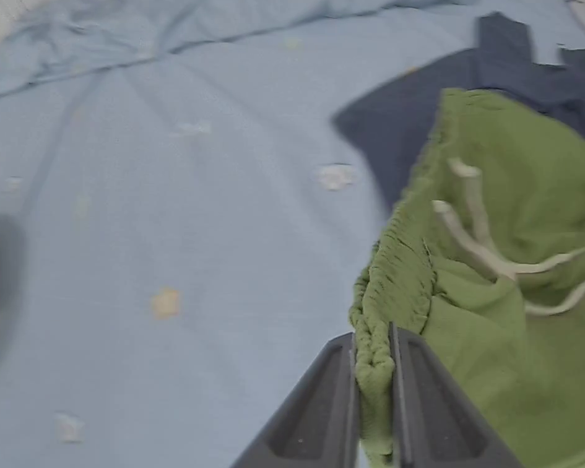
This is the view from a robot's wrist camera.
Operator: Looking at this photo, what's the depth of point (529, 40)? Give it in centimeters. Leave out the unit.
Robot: 35.5
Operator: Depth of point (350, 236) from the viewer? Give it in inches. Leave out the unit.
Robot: 12.9
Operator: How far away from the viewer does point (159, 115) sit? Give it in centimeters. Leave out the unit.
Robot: 48.0
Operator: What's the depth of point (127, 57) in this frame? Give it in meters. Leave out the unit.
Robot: 0.575
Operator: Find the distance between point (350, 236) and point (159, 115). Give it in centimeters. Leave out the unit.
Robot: 36.3
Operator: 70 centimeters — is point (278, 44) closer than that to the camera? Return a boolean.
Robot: True
